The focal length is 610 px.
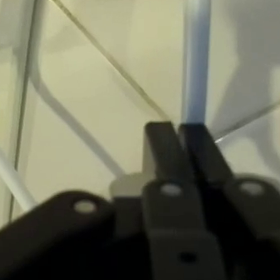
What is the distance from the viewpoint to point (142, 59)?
0.263 metres

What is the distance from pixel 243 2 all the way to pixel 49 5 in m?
0.085

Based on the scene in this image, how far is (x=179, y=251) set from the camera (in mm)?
102

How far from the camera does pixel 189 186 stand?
13.3 cm

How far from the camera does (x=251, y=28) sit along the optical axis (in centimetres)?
23.7

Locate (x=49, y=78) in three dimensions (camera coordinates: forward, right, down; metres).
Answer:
(0.290, -0.044, -0.030)

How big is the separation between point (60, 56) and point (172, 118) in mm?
59

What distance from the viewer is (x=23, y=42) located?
0.926 feet

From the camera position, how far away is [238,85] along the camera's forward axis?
0.835 ft

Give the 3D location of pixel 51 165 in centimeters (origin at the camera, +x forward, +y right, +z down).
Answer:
(32.8, -4.8, 1.4)

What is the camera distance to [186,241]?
0.105 m

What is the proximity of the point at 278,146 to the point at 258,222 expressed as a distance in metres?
0.151

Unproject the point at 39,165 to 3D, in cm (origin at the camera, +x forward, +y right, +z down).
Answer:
(33.2, -5.5, 1.4)

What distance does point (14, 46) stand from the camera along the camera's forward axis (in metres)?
0.286

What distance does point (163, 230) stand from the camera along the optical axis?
4.31 inches
